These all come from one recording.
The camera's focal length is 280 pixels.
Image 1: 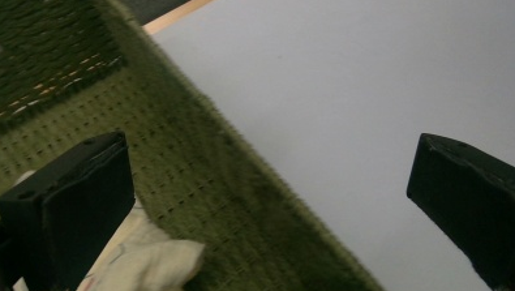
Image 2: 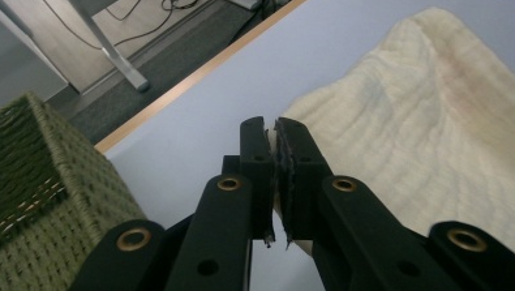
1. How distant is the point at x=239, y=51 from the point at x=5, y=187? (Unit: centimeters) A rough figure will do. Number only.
31
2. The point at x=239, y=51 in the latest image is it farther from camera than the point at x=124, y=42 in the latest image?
No.
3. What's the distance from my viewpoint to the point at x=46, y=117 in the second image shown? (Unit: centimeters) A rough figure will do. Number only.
22
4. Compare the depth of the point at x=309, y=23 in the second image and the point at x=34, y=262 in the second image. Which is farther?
point at x=309, y=23 in the second image
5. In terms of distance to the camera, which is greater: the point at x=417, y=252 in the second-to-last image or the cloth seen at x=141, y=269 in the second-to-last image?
point at x=417, y=252 in the second-to-last image
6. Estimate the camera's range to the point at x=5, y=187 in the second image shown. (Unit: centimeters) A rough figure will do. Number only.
27
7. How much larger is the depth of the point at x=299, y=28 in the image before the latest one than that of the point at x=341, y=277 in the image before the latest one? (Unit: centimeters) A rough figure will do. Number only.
21
